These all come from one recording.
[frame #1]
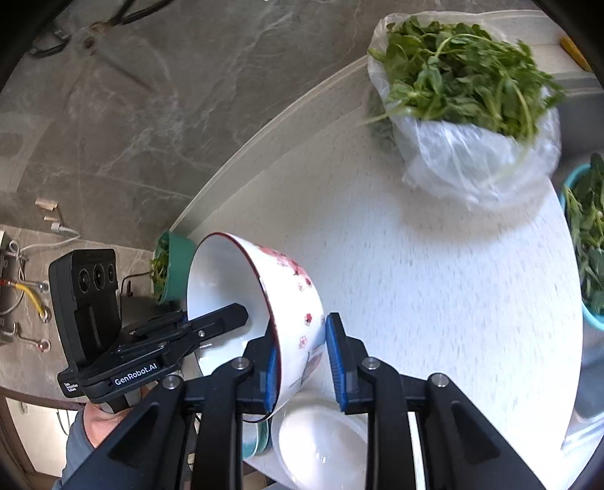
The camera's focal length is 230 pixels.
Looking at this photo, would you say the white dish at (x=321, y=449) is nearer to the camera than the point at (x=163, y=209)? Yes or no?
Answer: yes
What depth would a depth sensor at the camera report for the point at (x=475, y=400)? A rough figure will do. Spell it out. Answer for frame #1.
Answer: one hundred thirty-six millimetres
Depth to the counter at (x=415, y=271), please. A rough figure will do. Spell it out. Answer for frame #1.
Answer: two hundred one millimetres
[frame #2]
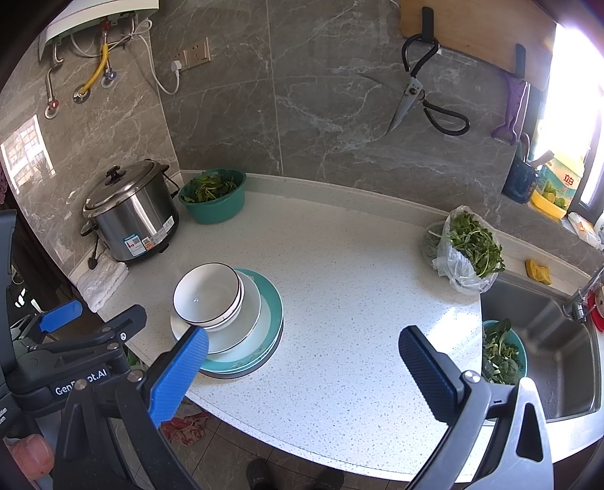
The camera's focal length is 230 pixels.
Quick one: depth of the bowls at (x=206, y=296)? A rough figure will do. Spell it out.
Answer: three hundred forty-three millimetres
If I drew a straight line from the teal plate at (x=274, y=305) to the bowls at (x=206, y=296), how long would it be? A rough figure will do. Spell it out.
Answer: one hundred eleven millimetres
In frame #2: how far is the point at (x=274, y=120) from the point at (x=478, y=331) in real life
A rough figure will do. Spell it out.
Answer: six hundred seventy-four millimetres
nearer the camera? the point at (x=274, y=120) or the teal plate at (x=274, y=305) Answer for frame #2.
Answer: the teal plate at (x=274, y=305)
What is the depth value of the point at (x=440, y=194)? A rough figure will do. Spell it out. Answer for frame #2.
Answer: four hundred seventy-six millimetres
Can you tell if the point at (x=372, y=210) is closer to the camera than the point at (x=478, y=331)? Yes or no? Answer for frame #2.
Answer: no
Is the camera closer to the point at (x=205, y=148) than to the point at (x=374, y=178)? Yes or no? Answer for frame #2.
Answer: no
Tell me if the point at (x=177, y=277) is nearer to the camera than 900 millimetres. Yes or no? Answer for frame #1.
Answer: yes
